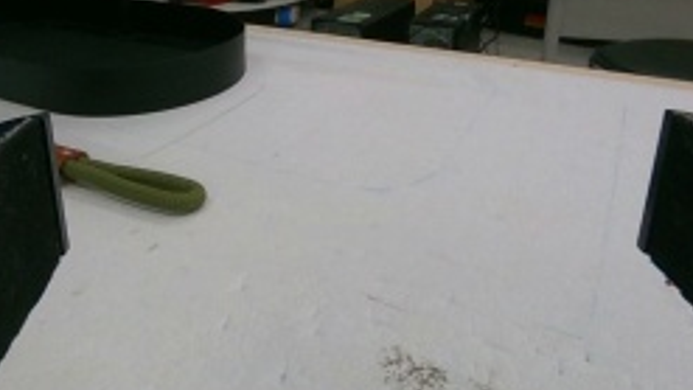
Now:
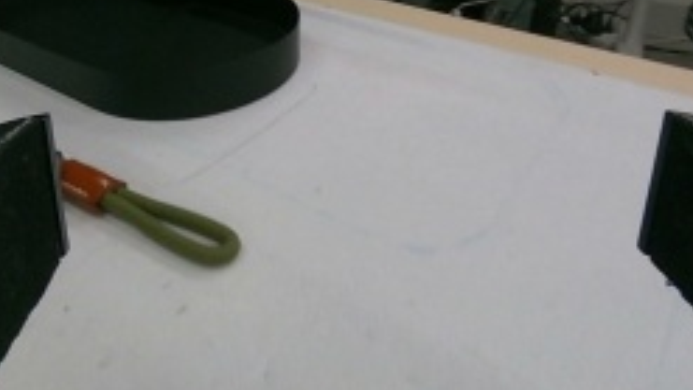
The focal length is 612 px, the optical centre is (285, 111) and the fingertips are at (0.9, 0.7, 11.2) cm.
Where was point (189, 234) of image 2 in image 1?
[155, 189]
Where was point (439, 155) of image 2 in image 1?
[385, 125]
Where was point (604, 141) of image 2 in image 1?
[531, 109]
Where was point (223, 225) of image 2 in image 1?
[188, 179]
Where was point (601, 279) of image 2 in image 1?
[543, 199]
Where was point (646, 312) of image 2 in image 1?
[585, 217]
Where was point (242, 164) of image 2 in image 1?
[200, 142]
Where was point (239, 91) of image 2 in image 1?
[193, 89]
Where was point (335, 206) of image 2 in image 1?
[293, 165]
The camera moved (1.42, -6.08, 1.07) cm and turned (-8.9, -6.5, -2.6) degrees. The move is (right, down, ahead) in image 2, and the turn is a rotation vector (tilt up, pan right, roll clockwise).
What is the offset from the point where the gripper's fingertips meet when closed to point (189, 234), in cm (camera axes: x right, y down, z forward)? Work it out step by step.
In image 1: (155, 189)
Lens distortion: small
Corrected for the turn = (155, 189) rotated by (8.9, 6.5, 2.6) degrees = (226, 89)
Disparity in y = 89 - 234 = -145 px
Pixels from centre = 89 - 111 = -22 px
Depth = (focal length * move down - pixels from centre * move ahead) / disparity = (612 * (-6.08) - (-22) * 1.07) / (-145) = (-3720.96 - (-23.54)) / (-145) = -3697.42 / (-145) = 25.5 cm
Right of the camera = (x - centre x) * depth / focal length = (189 - 285) * 25.5 / 612 = -4.0 cm
Down from the camera = (y - centre y) * depth / focal length = (234 - 111) * 25.5 / 612 = 5.1 cm
From the fingertips = (right, down, depth) - fingertips = (-4.0, 5.1, 25.5) - (0.9, 0.7, 11.2) = (-4.9, 4.4, 14.3) cm
Would the fingertips close on that exact spot? no
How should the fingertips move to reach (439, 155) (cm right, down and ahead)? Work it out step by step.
In image 1: (385, 125)
Lens distortion: small
Corrected for the turn = (385, 125) rotated by (8.9, 6.5, 2.6) degrees = (461, 35)
Disparity in y = 35 - 155 = -120 px
Pixels from centre = 35 - 111 = -76 px
Depth = (focal length * move down - pixels from centre * move ahead) / disparity = (612 * (-6.08) - (-76) * 1.07) / (-120) = (-3720.96 - (-81.32)) / (-120) = -3639.64 / (-120) = 30.3 cm
Right of the camera = (x - centre x) * depth / focal length = (439 - 285) * 30.3 / 612 = 7.6 cm
Down from the camera = (y - centre y) * depth / focal length = (155 - 111) * 30.3 / 612 = 2.2 cm
From the fingertips = (right, down, depth) - fingertips = (7.6, 2.2, 30.3) - (0.9, 0.7, 11.2) = (6.7, 1.5, 19.1) cm
Would the fingertips close on that exact spot? no
